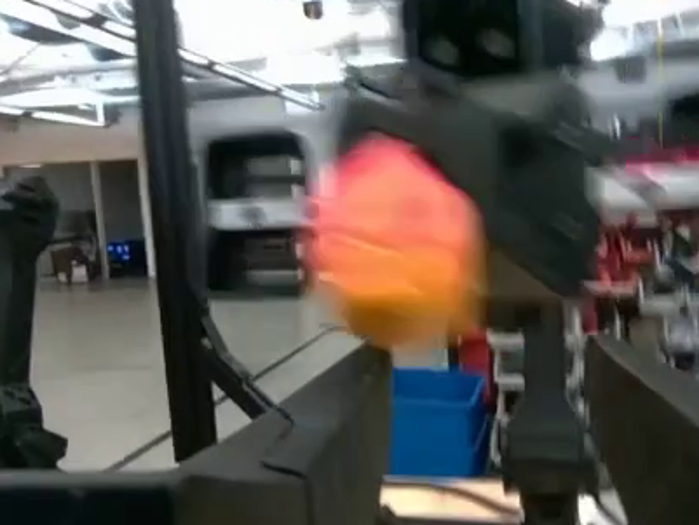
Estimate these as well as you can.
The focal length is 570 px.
how far away is point (x=570, y=225) from the camera in this shot
Use a full sentence.
Answer:
Looking through the camera, point (x=570, y=225) is about 14.4 centimeters away.
how far away is point (x=553, y=470) from the camera in this shot
Use a full sentence.
Answer:
Looking through the camera, point (x=553, y=470) is about 49.1 centimeters away.
how far away is point (x=614, y=445) from the camera in this shot
Use a full sentence.
Answer:
Looking through the camera, point (x=614, y=445) is about 8.5 centimeters away.
how far away is point (x=488, y=435) from the camera in this shot
Use a full sentence.
Answer:
Looking through the camera, point (x=488, y=435) is about 221.0 centimeters away.
how far away is point (x=0, y=267) from the camera in this shot
Use a full sentence.
Answer:
Looking through the camera, point (x=0, y=267) is about 69.6 centimeters away.
how far away is point (x=28, y=44) from the camera in this shot
Use a full sentence.
Answer:
Looking through the camera, point (x=28, y=44) is about 505.6 centimeters away.
